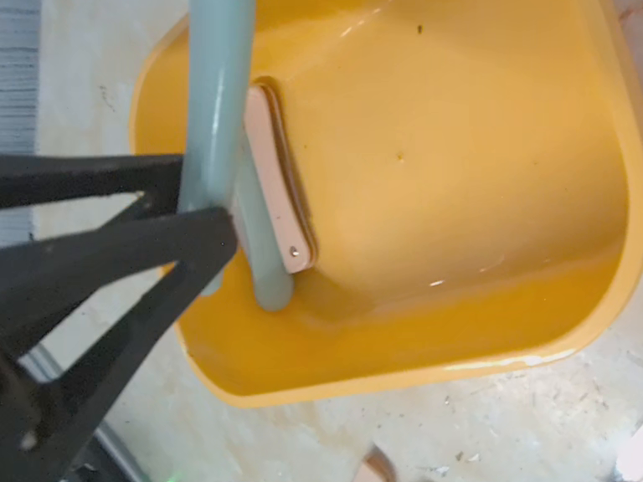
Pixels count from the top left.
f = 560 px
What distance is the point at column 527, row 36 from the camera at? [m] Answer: Looks like 0.207 m.
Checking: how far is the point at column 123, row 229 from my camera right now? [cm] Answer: The point at column 123, row 229 sits about 13.7 cm away.
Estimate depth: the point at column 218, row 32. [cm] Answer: I'd estimate 13.2 cm.
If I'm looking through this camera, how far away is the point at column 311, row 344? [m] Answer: Approximately 0.306 m.
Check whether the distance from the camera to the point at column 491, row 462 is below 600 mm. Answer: Yes
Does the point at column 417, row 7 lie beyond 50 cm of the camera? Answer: No
